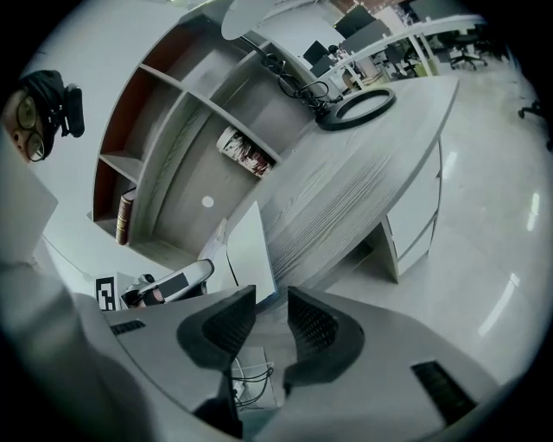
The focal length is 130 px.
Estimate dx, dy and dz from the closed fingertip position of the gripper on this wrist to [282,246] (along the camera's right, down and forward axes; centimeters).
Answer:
(1.8, -2.1, 6.6)

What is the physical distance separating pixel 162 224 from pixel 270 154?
0.56 metres

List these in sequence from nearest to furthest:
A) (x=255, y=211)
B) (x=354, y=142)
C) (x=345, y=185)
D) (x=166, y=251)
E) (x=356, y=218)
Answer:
(x=356, y=218) → (x=345, y=185) → (x=354, y=142) → (x=255, y=211) → (x=166, y=251)

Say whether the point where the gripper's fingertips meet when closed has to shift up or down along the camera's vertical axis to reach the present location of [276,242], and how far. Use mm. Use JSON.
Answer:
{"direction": "up", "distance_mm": 24}

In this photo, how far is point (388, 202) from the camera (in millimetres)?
91

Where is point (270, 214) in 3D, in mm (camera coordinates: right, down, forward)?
(-9, -16, 251)

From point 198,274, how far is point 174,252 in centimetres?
54.3

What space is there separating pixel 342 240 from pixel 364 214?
3.1 cm

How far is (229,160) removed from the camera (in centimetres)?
44.1

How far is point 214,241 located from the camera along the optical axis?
0.45 metres

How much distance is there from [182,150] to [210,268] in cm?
44.0

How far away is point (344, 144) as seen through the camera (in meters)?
0.18

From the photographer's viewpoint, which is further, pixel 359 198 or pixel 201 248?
pixel 201 248

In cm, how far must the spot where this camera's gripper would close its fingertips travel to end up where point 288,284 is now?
3.6

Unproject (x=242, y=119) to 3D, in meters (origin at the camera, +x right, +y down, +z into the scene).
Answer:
(-0.113, -0.360, 0.379)

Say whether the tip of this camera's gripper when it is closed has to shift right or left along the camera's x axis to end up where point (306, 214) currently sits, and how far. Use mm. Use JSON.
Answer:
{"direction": "right", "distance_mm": 48}

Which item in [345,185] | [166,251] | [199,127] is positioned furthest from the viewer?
[166,251]

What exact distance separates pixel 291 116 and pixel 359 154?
39.9cm

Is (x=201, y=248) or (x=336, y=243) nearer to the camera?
(x=336, y=243)

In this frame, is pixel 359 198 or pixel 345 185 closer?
pixel 359 198

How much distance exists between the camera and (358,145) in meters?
0.15

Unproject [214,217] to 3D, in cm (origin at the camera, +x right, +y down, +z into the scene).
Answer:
(-26.4, -2.4, 54.4)

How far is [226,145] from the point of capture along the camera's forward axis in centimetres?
34.4

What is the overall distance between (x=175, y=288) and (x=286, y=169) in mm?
321

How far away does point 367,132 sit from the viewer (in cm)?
14.7

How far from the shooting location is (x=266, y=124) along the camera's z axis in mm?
403

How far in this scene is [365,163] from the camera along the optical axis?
12.9 cm
